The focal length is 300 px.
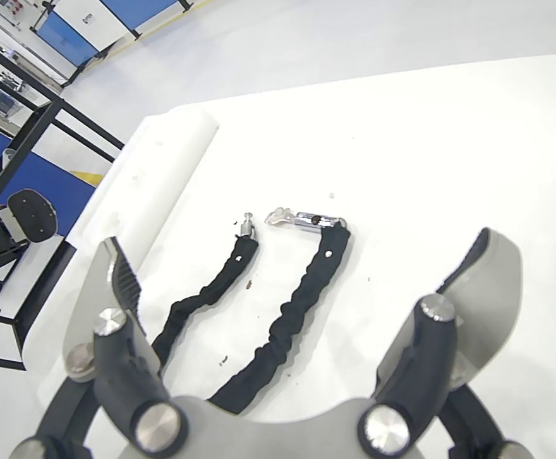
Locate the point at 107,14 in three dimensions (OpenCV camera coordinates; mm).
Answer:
(-2189, -2735, 3660)

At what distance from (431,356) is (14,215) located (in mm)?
406

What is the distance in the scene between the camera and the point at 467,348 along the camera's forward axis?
0.079 m

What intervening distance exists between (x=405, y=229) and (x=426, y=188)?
46 millimetres

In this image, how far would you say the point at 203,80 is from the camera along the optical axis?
227.3cm

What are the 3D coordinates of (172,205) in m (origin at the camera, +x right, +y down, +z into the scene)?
(-0.176, -0.037, 0.487)

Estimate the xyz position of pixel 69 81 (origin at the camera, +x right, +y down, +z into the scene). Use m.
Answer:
(-3.307, -2.316, 4.589)

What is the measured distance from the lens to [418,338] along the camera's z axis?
0.075 meters

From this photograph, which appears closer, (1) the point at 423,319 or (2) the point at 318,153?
(1) the point at 423,319

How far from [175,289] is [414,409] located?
381mm

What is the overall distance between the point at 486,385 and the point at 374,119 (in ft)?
0.928

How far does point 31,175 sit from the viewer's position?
1.860 m

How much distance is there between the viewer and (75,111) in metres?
0.871

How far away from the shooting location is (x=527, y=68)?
0.895 ft

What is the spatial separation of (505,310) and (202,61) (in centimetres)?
290.0

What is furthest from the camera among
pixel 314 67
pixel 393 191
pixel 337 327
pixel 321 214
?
pixel 314 67

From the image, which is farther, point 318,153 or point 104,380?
point 318,153

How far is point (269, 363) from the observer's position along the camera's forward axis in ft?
0.878

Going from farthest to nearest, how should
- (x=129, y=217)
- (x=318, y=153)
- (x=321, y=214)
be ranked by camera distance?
(x=129, y=217), (x=318, y=153), (x=321, y=214)

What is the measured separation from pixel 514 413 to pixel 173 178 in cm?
48.1

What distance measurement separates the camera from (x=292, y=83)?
5.363 feet

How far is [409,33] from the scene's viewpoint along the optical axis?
4.359ft

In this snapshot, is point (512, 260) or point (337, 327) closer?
point (512, 260)
